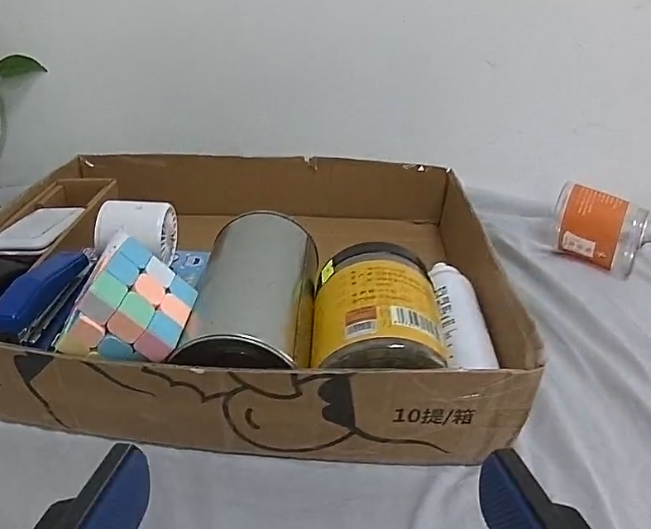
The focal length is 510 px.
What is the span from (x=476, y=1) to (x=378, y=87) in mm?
181

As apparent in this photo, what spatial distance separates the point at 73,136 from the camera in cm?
67.6

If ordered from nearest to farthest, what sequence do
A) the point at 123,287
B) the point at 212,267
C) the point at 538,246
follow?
the point at 123,287 < the point at 212,267 < the point at 538,246

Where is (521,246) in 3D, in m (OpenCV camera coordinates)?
(0.231, -0.024, 0.572)

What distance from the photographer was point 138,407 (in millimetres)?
285

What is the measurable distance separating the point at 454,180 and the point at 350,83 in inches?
8.00

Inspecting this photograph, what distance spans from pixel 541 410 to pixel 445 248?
0.806 ft

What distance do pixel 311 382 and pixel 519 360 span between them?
0.133 meters

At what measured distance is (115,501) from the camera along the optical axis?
8.8cm

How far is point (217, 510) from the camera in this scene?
0.848 ft

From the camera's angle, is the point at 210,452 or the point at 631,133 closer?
the point at 210,452

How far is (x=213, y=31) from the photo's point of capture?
0.615 meters

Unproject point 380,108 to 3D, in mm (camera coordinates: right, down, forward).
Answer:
(75, -209, 662)

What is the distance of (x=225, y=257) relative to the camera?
351 millimetres

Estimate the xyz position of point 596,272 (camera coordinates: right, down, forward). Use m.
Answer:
(0.315, 0.004, 0.534)

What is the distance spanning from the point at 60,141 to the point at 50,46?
0.147m

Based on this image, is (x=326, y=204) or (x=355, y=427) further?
(x=326, y=204)

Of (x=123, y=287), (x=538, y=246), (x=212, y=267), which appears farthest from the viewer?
(x=538, y=246)

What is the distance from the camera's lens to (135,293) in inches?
10.76

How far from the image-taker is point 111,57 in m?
0.626

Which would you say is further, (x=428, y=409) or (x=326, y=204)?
(x=326, y=204)

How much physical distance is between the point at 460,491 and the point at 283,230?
0.224 meters

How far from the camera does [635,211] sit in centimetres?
53.8
